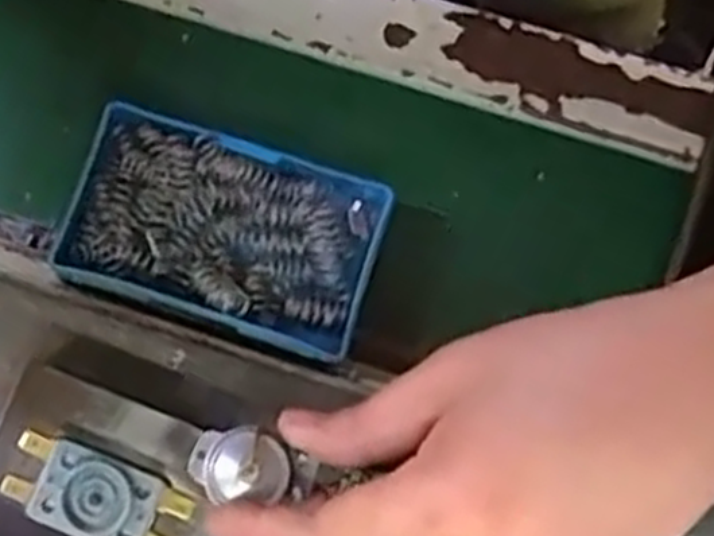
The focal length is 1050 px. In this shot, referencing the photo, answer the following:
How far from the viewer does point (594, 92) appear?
0.437 metres

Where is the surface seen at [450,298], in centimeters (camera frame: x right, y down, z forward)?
(3.6, 1.2, 41.9)

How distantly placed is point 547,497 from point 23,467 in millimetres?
168

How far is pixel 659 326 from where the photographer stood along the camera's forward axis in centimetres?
28.5

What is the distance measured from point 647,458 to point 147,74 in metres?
0.250

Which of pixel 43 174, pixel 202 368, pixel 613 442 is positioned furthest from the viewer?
pixel 43 174

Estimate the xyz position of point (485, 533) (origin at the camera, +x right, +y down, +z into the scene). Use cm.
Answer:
(3.1, 6.6, 26.8)

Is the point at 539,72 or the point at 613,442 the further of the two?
the point at 539,72

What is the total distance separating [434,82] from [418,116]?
15 millimetres

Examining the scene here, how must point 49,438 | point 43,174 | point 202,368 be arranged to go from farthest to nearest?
point 43,174 → point 202,368 → point 49,438

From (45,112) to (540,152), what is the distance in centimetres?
20.1

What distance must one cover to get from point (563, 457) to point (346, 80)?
21.6 cm

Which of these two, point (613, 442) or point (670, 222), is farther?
point (670, 222)

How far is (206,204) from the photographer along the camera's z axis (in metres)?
0.389

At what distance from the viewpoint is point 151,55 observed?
0.422m

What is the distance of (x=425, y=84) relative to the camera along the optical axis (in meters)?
0.432

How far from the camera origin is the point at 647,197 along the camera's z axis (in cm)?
42.9

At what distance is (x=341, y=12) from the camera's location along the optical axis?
0.430 metres

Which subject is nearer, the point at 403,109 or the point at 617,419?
the point at 617,419

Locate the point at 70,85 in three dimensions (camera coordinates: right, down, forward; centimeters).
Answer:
(-11.7, -7.5, 41.5)

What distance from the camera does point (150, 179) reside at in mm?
389

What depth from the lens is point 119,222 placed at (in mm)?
387

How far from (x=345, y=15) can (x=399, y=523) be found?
9.06 inches
